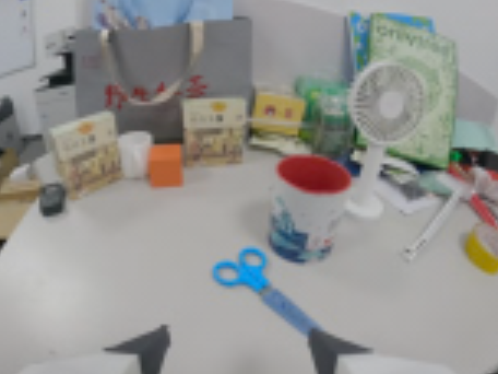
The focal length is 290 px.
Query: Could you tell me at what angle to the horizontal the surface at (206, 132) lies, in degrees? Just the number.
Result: 88
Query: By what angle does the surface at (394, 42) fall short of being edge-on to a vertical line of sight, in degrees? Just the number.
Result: 23
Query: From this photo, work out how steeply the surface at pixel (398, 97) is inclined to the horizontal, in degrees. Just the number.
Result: 82
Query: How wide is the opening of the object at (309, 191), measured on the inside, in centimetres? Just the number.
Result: 7.6
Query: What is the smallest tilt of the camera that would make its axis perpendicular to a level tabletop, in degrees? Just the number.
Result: 57
